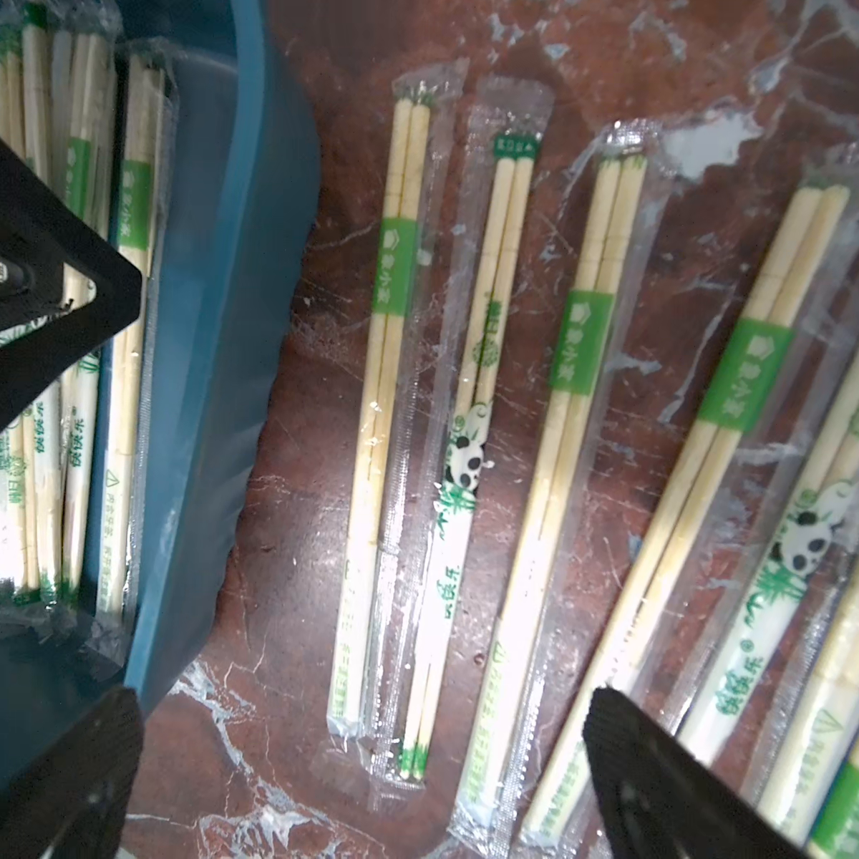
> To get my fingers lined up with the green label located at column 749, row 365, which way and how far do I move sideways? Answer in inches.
4.0 right
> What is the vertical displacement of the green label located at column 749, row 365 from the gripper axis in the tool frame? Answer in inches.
1.8 up
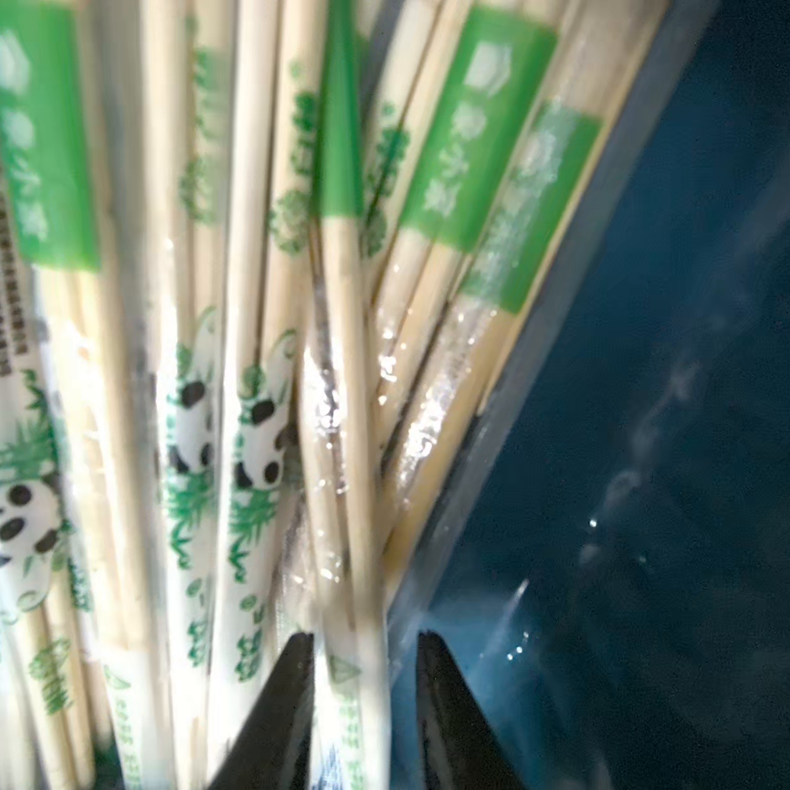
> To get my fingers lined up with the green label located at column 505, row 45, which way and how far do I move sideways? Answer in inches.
0.7 right
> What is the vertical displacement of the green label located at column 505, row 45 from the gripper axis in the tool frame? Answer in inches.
3.9 up
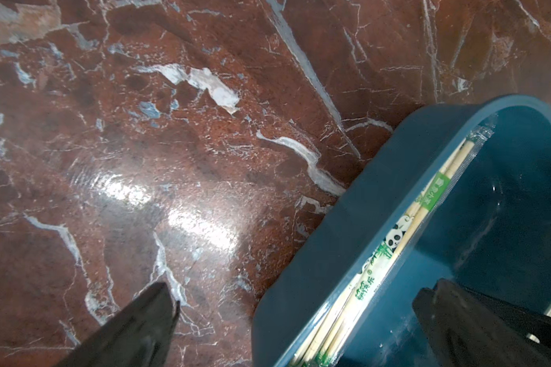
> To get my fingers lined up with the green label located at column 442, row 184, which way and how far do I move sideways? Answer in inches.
4.0 right
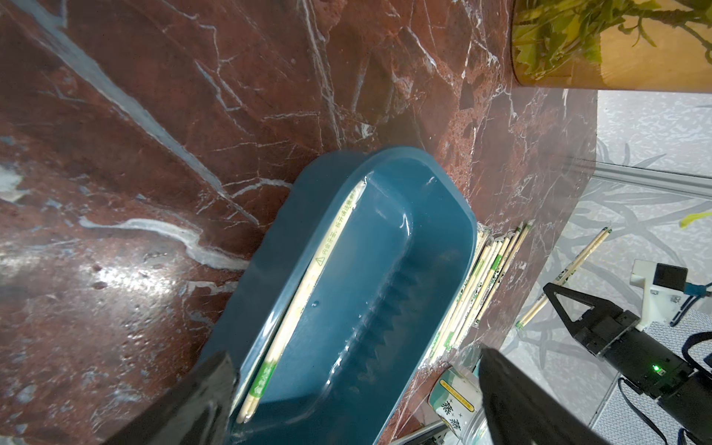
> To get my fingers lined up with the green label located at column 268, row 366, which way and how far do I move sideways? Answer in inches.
2.5 left
